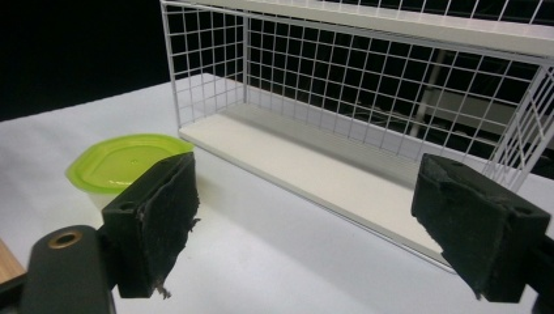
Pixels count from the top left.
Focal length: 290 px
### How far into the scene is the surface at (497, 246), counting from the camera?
It's about 6cm away.

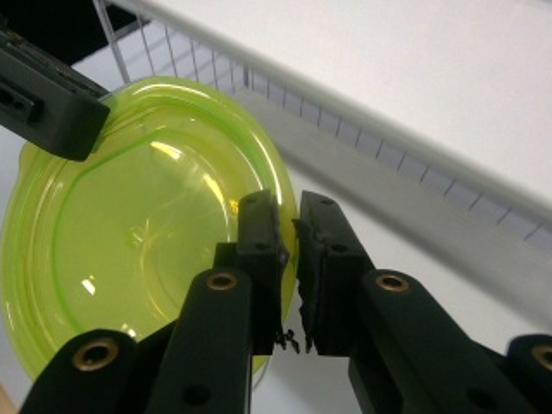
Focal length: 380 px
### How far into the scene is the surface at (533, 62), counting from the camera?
It's about 20cm away.

